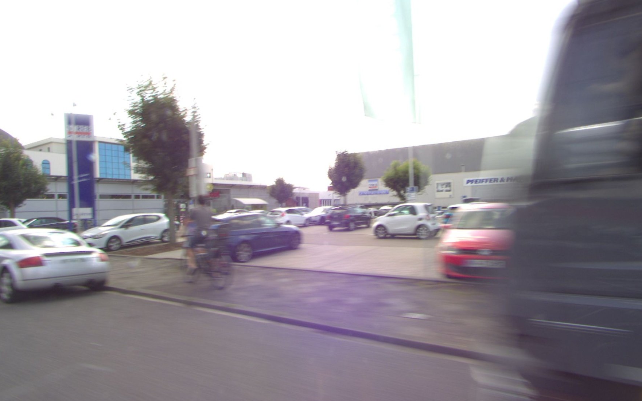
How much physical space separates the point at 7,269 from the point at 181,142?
354 inches

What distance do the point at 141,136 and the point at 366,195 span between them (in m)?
57.7

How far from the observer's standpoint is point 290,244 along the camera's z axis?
12.5 m

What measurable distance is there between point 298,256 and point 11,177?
24823mm

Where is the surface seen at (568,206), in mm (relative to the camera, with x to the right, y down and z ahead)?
(1085, 25, 1591)

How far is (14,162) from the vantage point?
24389 millimetres

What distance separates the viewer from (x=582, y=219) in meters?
1.55

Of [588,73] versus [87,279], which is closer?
[588,73]

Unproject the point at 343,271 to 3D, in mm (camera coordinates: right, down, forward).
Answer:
(503, 1503, 7882)

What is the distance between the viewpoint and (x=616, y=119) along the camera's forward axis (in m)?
3.19

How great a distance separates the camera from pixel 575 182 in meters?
1.59

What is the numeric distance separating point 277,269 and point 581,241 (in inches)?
293

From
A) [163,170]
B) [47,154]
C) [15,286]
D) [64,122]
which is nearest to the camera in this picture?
[15,286]

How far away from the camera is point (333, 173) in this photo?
92.7 feet

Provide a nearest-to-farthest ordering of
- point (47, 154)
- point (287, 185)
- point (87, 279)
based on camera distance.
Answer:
point (87, 279)
point (287, 185)
point (47, 154)

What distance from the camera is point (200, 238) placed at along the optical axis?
7.26m

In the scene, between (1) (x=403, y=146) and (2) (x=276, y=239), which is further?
(1) (x=403, y=146)

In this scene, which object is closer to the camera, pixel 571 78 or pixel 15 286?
pixel 571 78

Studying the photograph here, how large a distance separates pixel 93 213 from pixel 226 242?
13136mm

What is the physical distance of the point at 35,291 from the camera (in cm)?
739

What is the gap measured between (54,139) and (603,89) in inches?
3250

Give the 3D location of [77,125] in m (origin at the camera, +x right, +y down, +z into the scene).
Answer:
(-11.27, -3.32, 16.47)

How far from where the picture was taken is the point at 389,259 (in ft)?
32.7
